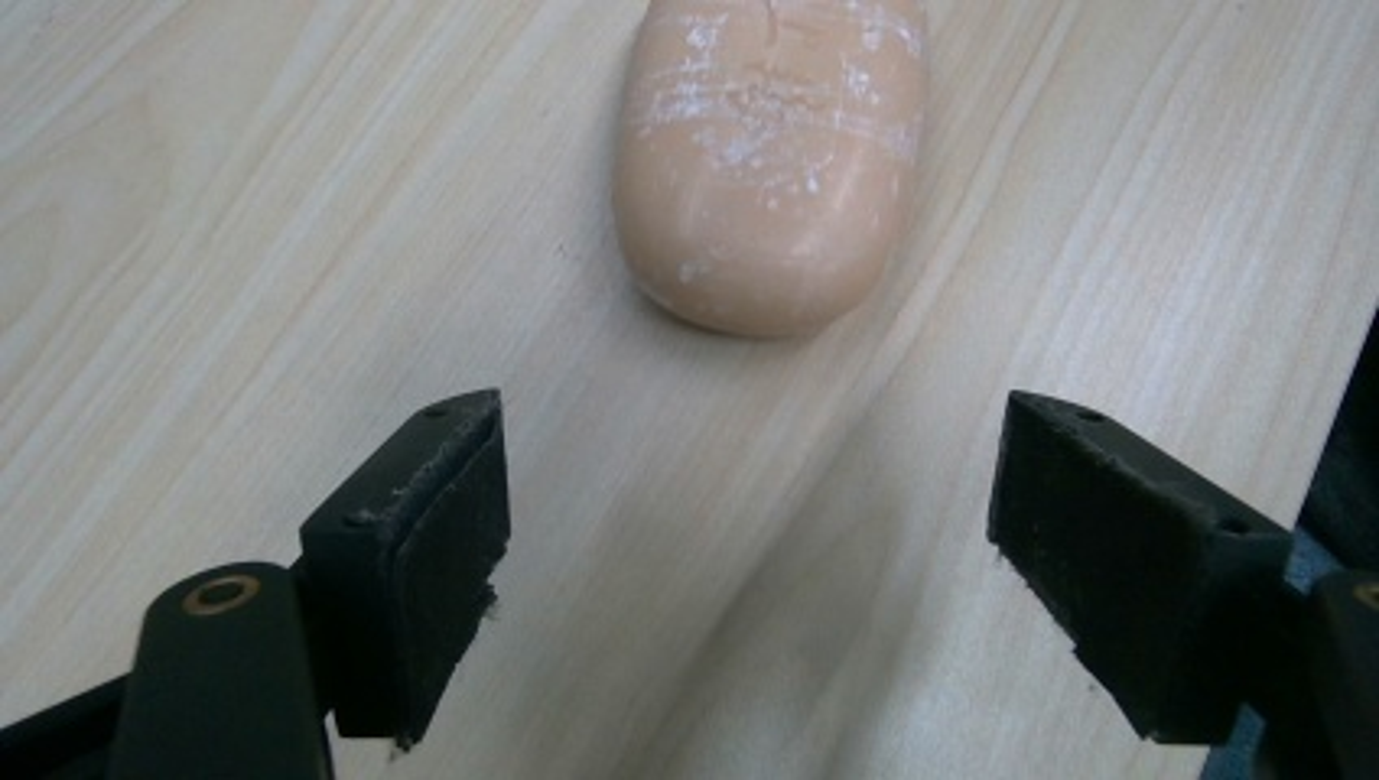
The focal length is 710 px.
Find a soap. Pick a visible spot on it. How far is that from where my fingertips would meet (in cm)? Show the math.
Where the fingertips would meet: at (750, 437), depth ≈ 11.4 cm
Soap: at (772, 92), depth ≈ 12.5 cm
Forward = object depth − fingertip depth = 12.5 − 11.4 = 1.1 cm
Right of the fingertips ≈ 0.5 cm
Down from the fingertips ≈ -6.0 cm
Straight-line distance = √(forward² + right² + down²) = √(1.1² + 0.5² + (-6.0)²) = 6.1 cm
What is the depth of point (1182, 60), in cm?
15.6
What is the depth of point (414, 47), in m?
0.160
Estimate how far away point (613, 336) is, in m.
0.144
